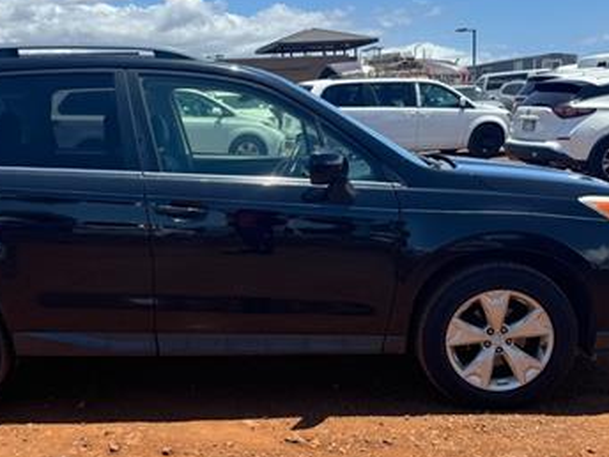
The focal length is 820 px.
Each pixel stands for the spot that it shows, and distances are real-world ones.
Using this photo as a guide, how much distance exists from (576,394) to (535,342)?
1.66 feet

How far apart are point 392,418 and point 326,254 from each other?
86cm

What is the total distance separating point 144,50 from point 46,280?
130cm

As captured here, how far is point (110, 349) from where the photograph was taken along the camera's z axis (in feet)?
13.0

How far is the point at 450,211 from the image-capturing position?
4041 millimetres

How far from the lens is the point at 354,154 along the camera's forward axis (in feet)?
13.4

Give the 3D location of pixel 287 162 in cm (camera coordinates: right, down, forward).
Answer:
(-9, -33, 409)

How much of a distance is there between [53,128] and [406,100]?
42.8 feet

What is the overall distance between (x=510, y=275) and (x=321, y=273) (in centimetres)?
91

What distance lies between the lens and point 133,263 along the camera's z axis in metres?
3.90

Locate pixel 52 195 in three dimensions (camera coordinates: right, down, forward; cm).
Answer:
(-122, -16, 388)

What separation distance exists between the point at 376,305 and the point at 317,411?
613 mm

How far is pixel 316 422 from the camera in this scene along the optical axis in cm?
397

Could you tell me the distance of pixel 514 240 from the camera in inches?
160

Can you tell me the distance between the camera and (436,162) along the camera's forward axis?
180 inches

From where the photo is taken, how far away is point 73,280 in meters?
3.91

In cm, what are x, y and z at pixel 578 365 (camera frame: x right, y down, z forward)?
(155, 79, 482)

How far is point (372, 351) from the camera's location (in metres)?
4.10
